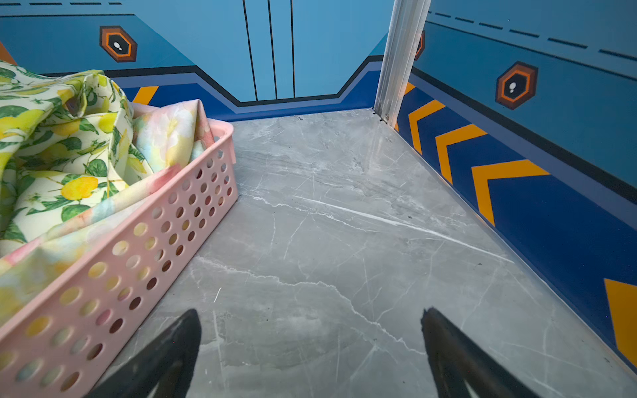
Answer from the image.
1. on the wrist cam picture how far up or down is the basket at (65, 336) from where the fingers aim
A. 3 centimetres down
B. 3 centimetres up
A
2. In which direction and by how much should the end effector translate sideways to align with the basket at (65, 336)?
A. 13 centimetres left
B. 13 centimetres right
A
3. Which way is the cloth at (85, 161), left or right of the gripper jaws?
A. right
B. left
B
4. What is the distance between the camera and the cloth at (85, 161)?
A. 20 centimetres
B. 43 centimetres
A
